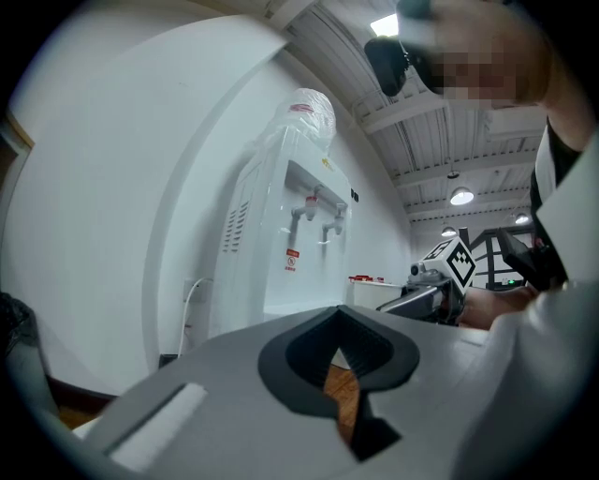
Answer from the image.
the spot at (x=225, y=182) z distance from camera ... 55 centimetres
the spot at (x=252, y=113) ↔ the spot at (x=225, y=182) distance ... 51 centimetres
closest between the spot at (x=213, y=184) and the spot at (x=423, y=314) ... the spot at (x=423, y=314)
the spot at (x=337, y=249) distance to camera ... 43 centimetres
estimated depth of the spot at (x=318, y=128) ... 41 centimetres
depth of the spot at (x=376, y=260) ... 180 centimetres
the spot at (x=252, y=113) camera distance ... 65 centimetres
